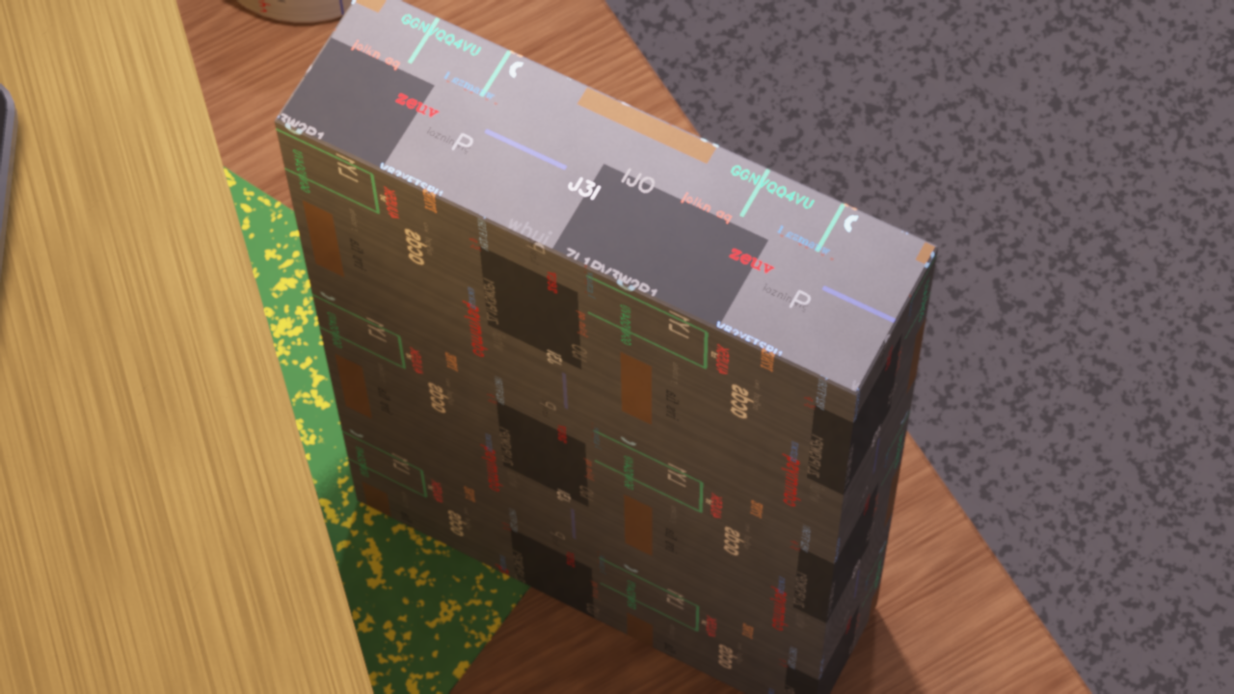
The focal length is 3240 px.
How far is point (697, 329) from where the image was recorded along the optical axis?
0.936m

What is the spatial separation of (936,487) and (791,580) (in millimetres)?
172

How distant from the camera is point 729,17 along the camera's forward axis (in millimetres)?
2036

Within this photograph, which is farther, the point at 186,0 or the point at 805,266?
the point at 186,0

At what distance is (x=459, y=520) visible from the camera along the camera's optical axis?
1186mm

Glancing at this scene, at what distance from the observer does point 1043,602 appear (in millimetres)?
1866

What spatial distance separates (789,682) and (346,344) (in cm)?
20.6

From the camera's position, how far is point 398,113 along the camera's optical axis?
96.0 cm

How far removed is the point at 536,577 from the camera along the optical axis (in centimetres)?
119.7

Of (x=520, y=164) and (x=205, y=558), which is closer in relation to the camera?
(x=205, y=558)

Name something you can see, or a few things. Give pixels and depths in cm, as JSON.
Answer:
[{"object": "box", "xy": [604, 347], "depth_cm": 98.1}]

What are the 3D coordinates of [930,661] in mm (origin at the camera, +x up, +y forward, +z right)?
(-116, 1197, 116)

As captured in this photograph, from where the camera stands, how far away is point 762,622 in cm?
111.7

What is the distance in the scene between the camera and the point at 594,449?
41.63 inches

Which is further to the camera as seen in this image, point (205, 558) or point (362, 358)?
point (362, 358)

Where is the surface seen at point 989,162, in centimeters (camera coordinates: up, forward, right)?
(11.3, 198.9, 22.9)

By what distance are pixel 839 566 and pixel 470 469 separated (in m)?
0.150

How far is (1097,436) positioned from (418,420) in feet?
2.848
